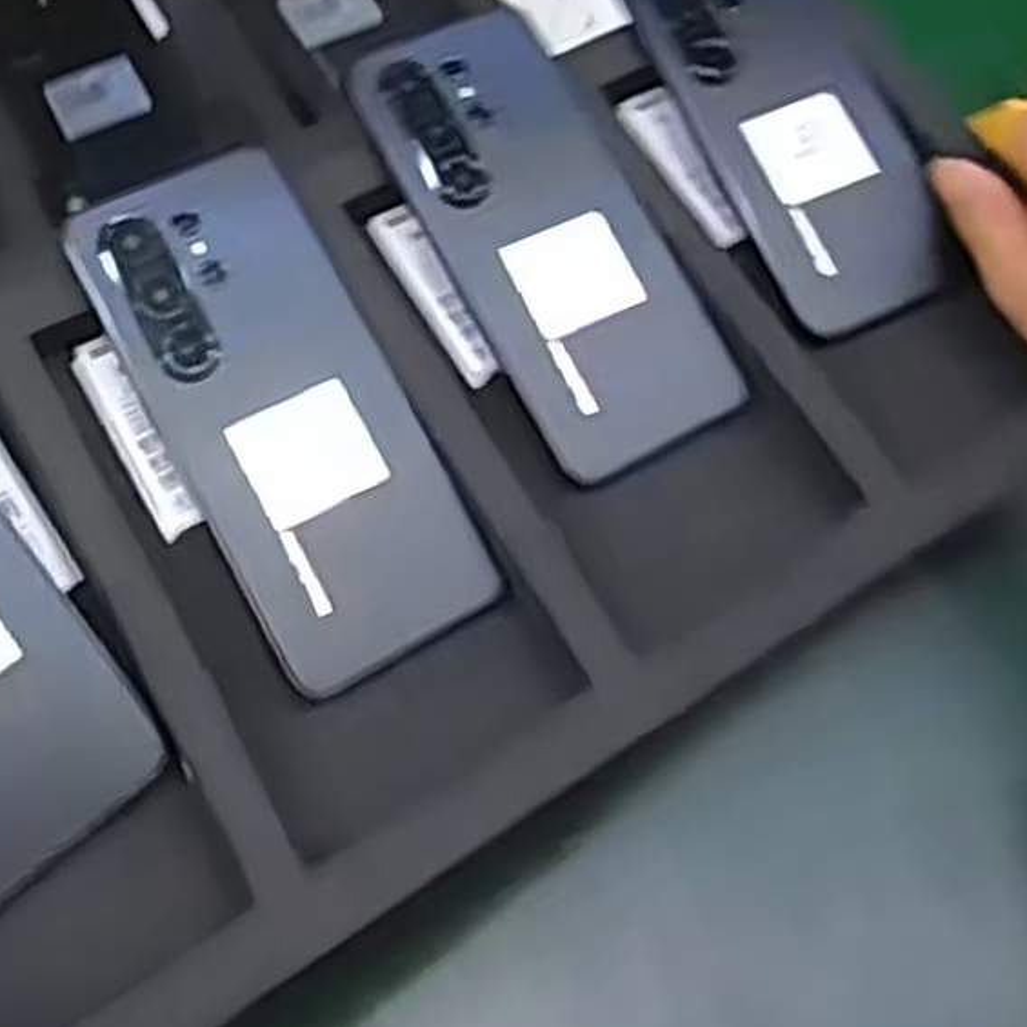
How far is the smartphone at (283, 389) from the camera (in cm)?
44.3
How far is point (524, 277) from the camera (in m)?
0.488
